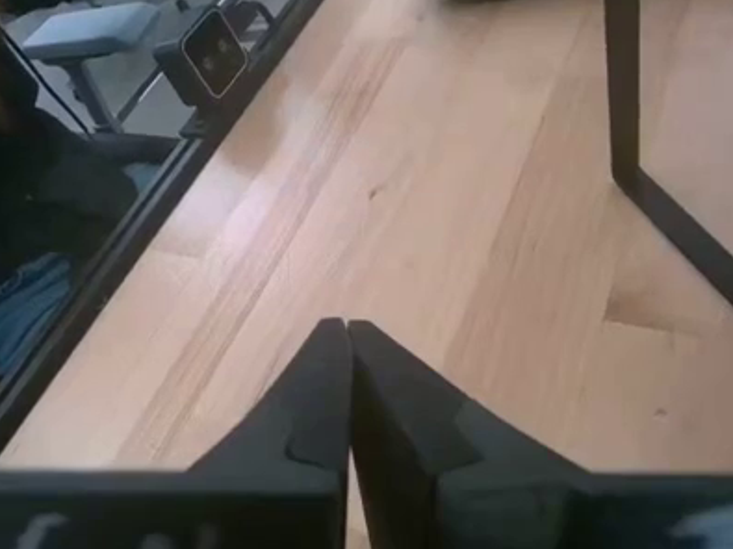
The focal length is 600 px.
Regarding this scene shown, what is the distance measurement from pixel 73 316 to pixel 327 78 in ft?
0.67

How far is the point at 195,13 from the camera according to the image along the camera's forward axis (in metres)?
0.35

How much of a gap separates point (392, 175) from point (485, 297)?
8.8cm

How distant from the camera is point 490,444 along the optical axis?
0.221 ft

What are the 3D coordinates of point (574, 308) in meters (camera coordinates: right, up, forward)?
(0.072, -0.012, 0.223)

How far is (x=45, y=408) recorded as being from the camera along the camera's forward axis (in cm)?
28.0

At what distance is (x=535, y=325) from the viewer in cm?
22.4

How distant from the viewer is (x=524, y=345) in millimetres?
221

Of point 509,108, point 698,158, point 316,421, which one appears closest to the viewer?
point 316,421

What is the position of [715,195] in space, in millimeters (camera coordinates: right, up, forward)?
(124, 29, 233)

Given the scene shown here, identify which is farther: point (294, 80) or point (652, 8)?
point (294, 80)

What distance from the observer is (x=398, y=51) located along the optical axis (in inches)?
14.18

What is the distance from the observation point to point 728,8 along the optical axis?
11.37 inches

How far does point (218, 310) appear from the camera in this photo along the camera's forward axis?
0.919 feet

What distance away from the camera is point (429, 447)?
2.63 inches

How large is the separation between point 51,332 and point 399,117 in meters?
0.22

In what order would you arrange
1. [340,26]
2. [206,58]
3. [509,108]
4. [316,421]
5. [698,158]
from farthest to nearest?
1. [340,26]
2. [206,58]
3. [509,108]
4. [698,158]
5. [316,421]

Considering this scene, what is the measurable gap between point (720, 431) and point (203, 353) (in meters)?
0.19

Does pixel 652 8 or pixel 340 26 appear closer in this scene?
pixel 652 8

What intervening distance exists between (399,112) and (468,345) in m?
0.15

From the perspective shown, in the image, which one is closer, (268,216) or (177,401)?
(177,401)

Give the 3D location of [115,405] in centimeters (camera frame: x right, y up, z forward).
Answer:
(-11.4, -6.0, 26.6)
